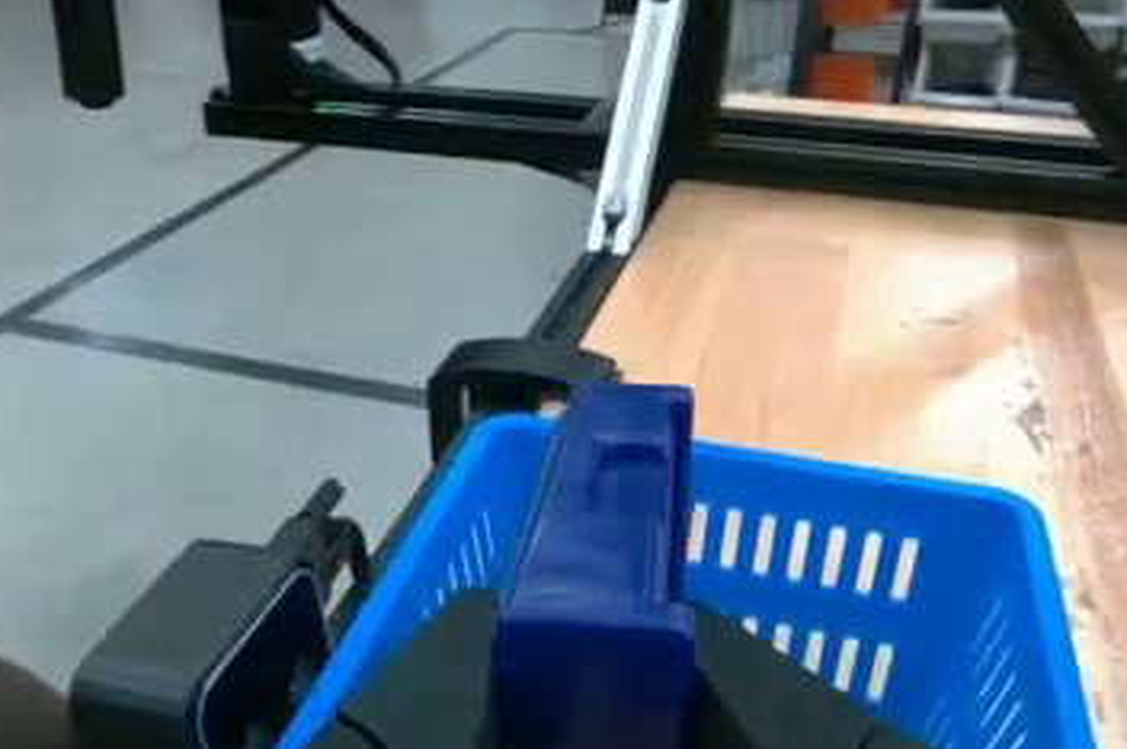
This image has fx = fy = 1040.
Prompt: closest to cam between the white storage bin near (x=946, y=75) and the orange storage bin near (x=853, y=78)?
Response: white storage bin

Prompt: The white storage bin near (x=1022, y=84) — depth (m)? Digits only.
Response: 1.829

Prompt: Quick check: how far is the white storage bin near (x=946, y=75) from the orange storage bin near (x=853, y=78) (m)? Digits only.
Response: 0.450

